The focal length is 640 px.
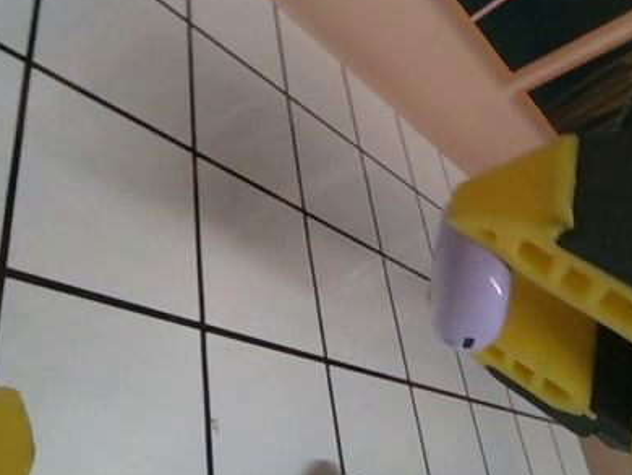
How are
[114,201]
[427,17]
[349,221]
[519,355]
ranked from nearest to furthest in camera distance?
[519,355] < [114,201] < [349,221] < [427,17]

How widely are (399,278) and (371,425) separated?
0.473ft

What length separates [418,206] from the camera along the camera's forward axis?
2.004 ft

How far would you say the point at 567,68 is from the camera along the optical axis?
0.696 metres

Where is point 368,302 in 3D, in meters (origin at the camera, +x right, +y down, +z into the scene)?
(0.037, 0.044, 0.450)

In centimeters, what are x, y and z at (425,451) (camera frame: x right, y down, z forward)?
(7.3, 14.1, 43.6)

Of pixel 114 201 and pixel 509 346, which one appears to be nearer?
pixel 509 346

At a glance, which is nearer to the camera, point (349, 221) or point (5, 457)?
point (5, 457)

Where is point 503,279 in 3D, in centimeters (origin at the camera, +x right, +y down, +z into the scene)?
(5.4, 1.2, 18.4)

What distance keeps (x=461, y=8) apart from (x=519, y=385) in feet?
1.506

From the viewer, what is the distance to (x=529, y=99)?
0.735 metres

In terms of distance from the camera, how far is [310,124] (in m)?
0.484

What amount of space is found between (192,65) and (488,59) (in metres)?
0.393

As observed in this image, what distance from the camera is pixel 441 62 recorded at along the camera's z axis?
65.6cm

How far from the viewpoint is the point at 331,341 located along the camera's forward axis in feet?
1.282

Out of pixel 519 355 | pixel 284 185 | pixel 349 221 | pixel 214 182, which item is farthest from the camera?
pixel 349 221

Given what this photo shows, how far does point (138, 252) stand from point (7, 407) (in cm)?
19.8

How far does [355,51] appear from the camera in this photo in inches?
24.19

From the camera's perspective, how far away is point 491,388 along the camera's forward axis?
58.1 centimetres

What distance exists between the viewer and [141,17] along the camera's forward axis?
35.6 centimetres

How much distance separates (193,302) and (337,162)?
0.738ft

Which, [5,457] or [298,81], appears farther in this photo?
[298,81]

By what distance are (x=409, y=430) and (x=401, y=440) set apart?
1.6 centimetres
